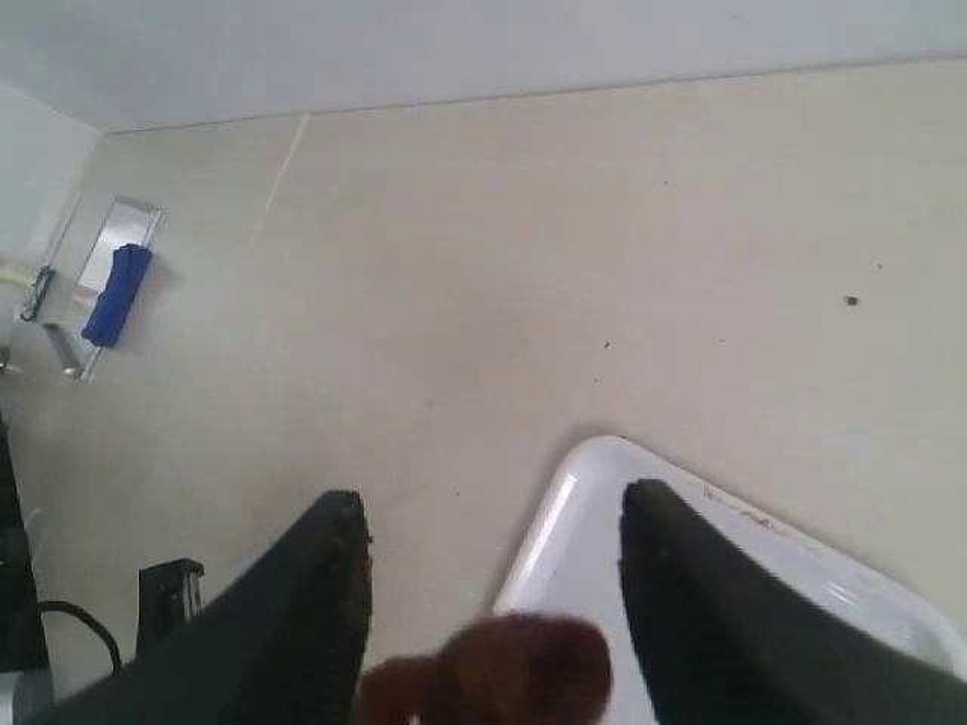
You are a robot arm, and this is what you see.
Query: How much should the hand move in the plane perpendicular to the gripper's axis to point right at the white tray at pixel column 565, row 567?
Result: 41 mm to the right, 157 mm down
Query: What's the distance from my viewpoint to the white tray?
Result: 359 mm
